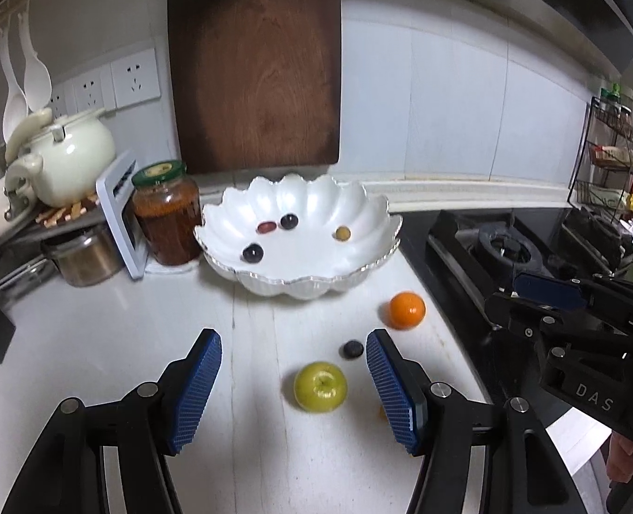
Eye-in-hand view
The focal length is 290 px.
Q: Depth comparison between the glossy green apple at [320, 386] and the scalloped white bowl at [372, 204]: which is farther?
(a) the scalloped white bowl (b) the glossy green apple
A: a
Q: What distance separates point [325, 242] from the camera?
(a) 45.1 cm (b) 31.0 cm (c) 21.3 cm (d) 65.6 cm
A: a
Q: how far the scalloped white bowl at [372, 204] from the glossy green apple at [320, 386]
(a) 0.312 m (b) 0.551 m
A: a
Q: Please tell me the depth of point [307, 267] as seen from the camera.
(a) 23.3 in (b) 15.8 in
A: b
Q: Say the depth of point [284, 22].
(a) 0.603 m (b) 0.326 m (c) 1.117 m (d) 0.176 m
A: b
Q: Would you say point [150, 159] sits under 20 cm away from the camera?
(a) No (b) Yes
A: a
